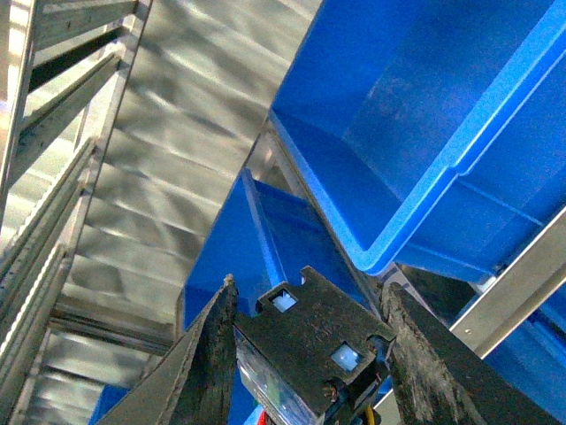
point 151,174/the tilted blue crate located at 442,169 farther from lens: point 151,174
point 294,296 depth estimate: 102 millimetres
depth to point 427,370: 72 millimetres
